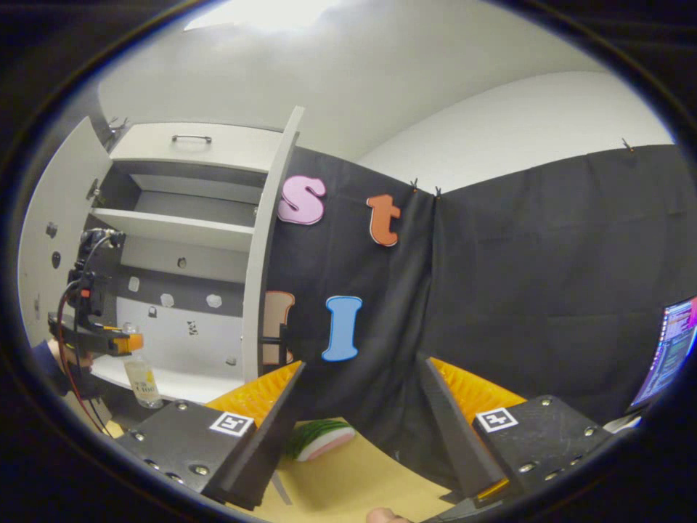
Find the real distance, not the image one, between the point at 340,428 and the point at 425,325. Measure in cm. A string stretched from the point at 340,428 to the point at 425,325 would measure 60.3 cm.
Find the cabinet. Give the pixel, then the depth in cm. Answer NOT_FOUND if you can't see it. 179,232, 48.6 cm
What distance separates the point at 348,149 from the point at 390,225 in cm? A string stretched from the point at 348,149 to the point at 390,225 would measure 190.8 cm.
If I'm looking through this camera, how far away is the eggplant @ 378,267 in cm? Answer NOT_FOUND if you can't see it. NOT_FOUND
